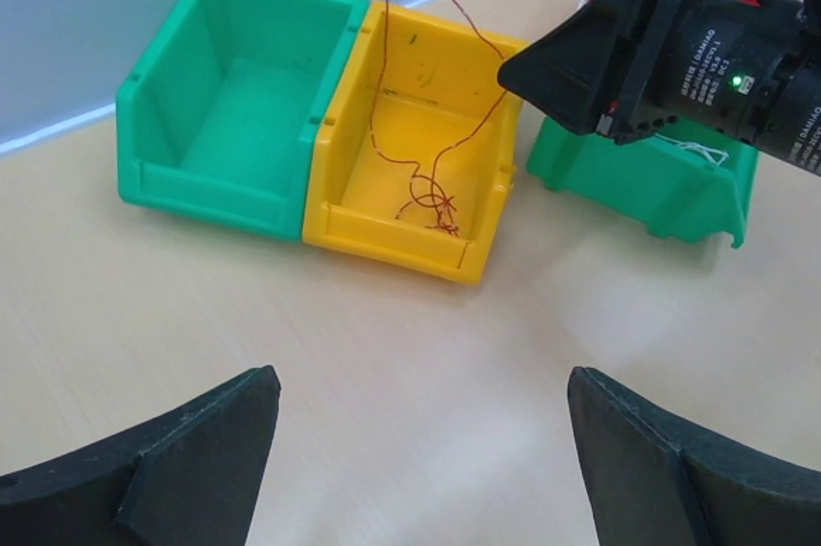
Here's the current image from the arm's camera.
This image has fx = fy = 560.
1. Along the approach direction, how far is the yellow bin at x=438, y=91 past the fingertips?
About 34 cm, forward only.
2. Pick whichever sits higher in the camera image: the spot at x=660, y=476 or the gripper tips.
In the camera image, the gripper tips appear higher than the spot at x=660, y=476.
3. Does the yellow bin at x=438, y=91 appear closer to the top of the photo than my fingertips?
Yes.
